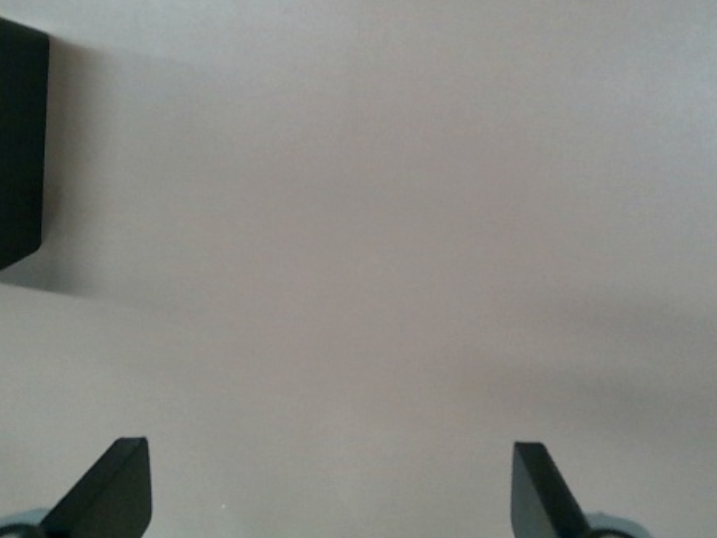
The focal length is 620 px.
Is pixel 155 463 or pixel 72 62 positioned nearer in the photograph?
pixel 72 62

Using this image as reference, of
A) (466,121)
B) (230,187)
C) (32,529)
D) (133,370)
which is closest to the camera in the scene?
(32,529)

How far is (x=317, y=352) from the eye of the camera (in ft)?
2.08

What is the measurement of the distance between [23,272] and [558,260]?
0.55 metres

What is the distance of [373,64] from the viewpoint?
56.1cm

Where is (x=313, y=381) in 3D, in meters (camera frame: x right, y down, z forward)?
(-0.046, 0.115, 0.644)

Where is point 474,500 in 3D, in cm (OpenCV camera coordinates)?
(12.2, 24.3, 65.7)

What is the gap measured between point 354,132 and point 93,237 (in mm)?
288

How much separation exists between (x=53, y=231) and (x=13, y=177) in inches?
3.20

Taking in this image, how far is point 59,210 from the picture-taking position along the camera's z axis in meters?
0.63

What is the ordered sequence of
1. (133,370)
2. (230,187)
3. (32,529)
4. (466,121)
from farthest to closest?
(133,370) → (230,187) → (466,121) → (32,529)

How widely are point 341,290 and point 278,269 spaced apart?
67mm

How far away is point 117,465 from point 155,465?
601 mm

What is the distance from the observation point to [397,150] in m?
0.58

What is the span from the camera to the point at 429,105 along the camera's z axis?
0.56 metres

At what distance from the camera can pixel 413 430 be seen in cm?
64.5

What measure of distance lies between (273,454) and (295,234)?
0.788 ft

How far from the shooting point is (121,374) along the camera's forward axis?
2.186ft

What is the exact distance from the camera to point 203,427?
2.201ft

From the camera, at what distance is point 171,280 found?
635mm

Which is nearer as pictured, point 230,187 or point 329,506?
point 230,187

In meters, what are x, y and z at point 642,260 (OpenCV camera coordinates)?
(0.271, -0.008, 0.577)

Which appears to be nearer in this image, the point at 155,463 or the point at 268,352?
the point at 268,352
